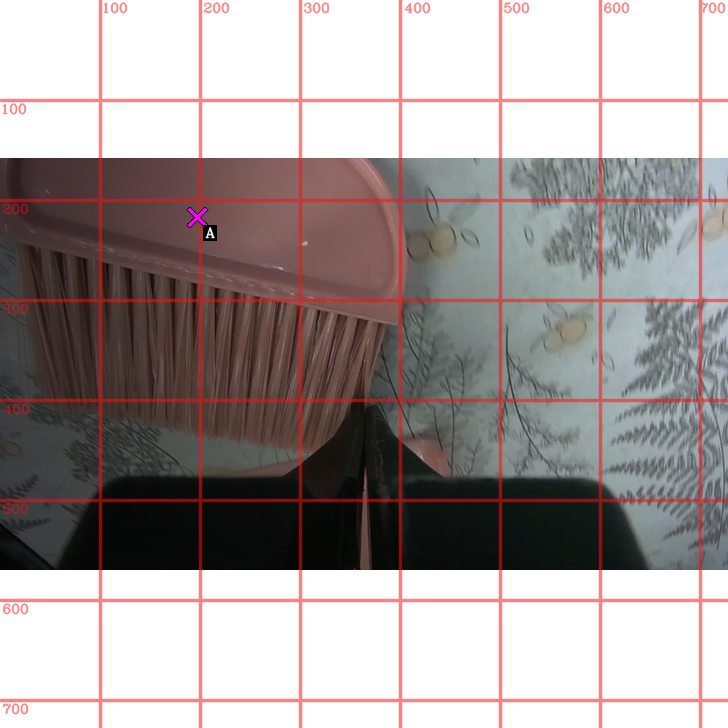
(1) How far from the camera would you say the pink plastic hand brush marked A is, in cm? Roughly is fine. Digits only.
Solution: 11
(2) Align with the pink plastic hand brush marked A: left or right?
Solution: left
